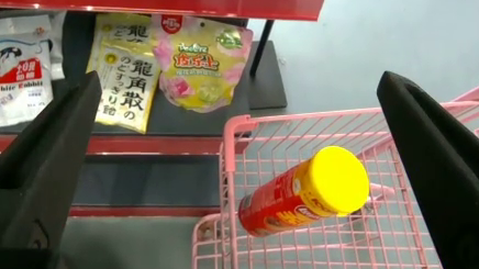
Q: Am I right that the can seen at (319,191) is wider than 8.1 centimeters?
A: nope
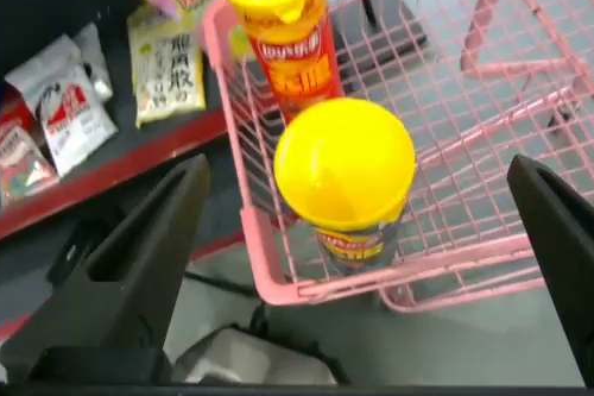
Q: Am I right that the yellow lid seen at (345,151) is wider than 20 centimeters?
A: nope
